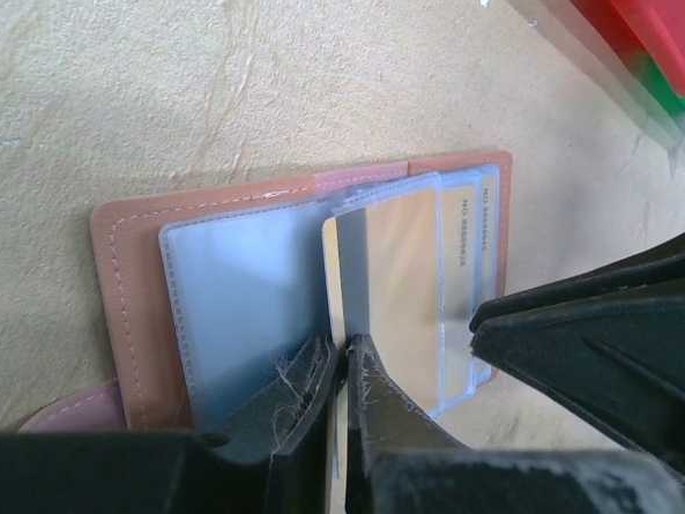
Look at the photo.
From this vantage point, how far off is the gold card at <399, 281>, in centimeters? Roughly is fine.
16 centimeters
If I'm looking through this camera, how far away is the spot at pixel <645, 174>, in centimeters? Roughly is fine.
33 centimeters
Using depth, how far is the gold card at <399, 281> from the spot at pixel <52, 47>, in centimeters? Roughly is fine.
11 centimeters
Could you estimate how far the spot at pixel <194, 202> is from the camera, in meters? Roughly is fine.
0.12 meters
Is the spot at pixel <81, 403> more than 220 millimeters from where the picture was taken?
no
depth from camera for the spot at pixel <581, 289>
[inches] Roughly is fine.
6 inches
